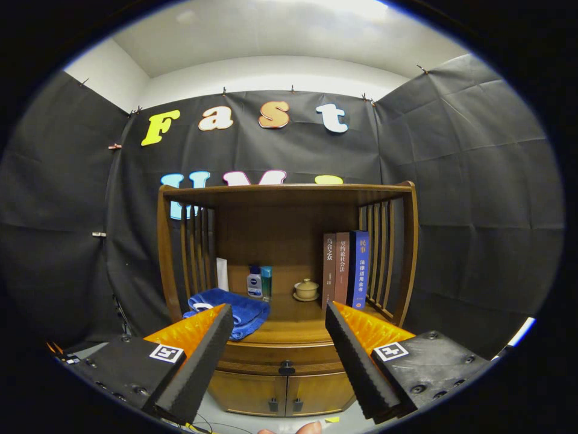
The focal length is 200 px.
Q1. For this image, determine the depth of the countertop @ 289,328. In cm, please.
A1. 41.5

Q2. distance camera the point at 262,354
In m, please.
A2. 0.325

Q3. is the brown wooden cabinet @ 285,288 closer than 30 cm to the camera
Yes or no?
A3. no

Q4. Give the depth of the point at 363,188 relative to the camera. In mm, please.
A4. 364

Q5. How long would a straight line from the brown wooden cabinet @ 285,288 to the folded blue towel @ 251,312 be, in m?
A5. 0.274

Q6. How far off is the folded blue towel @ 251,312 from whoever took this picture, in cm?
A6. 41.9

